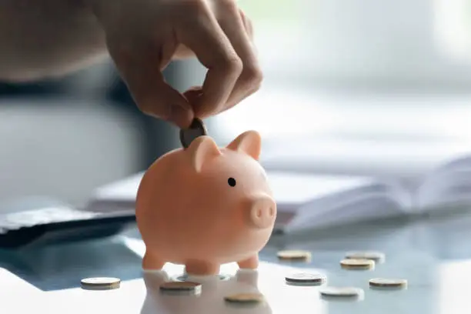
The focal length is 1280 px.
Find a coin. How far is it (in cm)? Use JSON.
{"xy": [341, 292], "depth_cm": 71.9}
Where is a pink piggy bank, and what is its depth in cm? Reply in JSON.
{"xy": [206, 206], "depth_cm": 75.1}
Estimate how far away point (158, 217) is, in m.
0.765
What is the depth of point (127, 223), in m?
0.930
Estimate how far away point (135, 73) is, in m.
0.801
